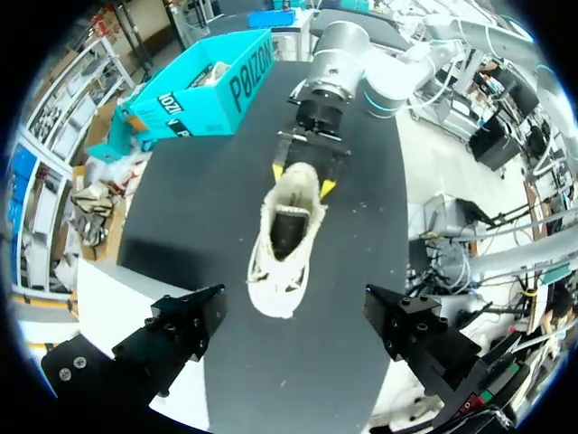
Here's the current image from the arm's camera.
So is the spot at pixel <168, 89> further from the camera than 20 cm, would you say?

Yes.

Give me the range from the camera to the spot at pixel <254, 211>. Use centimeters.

Around 35.9 cm.

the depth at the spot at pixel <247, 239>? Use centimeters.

Around 34.5 cm.

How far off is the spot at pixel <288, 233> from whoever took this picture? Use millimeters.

Around 270 mm.

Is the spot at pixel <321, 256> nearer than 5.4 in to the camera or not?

No.

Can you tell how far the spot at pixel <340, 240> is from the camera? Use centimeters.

Around 34.3 cm.

